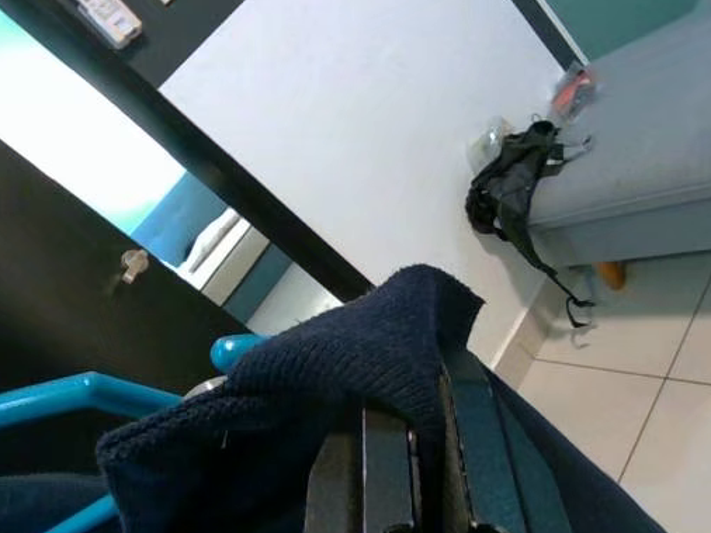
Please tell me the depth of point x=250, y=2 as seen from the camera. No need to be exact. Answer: roughly 115 cm
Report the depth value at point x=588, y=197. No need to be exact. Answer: roughly 103 cm
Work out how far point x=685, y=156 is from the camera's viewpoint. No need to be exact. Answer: roughly 87 cm
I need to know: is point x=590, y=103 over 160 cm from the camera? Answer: no
